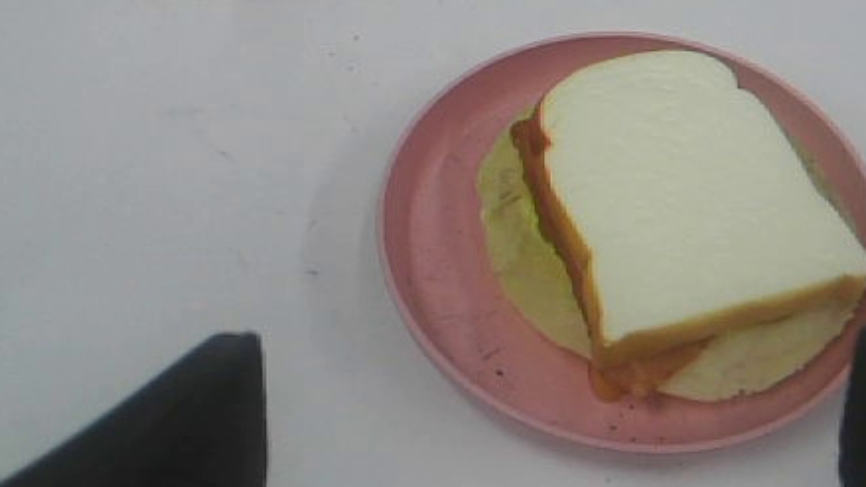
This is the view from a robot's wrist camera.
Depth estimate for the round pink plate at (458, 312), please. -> The depth at the round pink plate is 39.7cm.
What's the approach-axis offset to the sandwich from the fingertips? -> Moving straight along its axis, the tool tip reaches the level of the sandwich after 22.8cm.
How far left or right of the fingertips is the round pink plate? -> Relative to the jaws, the side-to-side position of the round pink plate is 3.4cm to the left.
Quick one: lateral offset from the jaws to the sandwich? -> I need to move sideways to line up with the sandwich, and the move is 4.6cm to the right.
